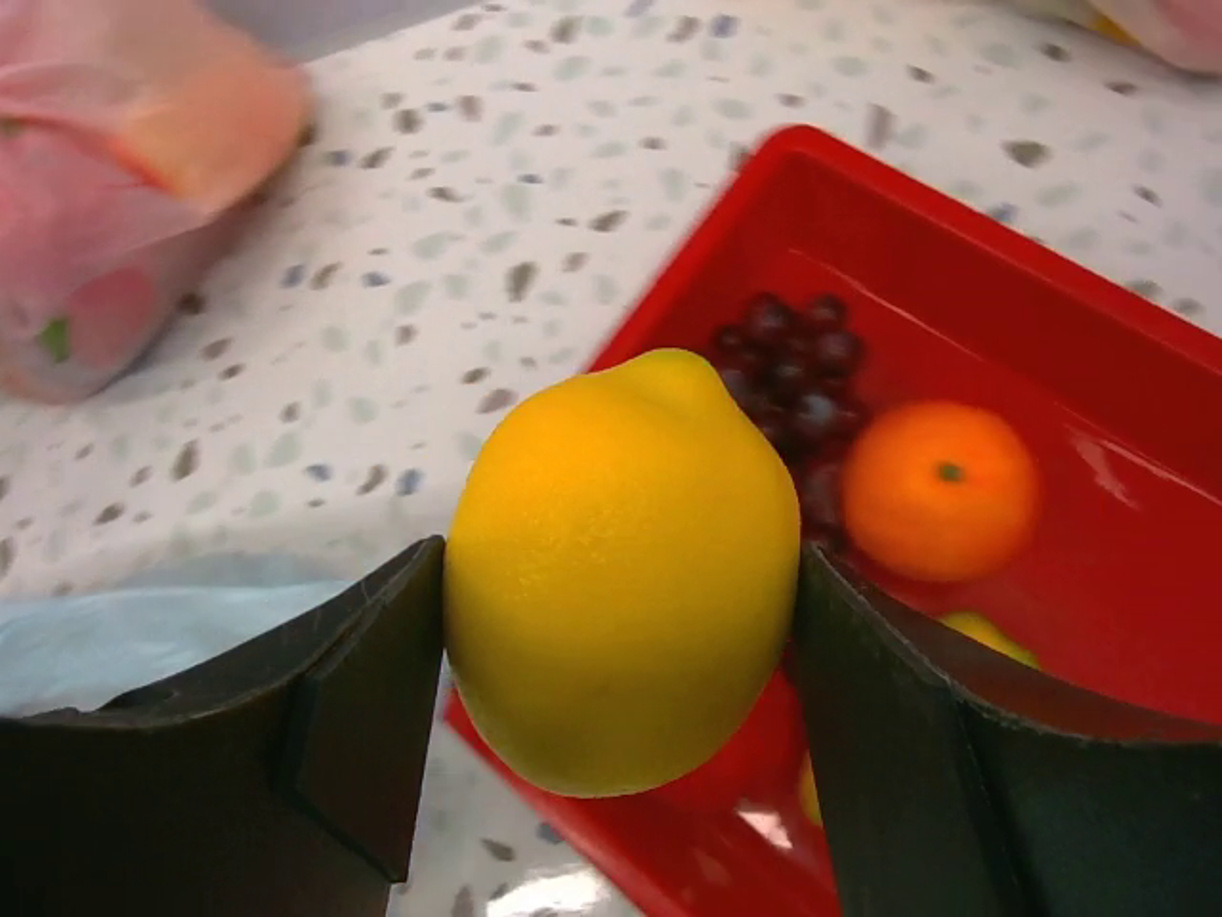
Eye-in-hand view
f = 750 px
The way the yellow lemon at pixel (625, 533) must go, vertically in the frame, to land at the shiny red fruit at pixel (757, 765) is down.
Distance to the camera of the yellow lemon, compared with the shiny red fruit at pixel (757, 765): closer.
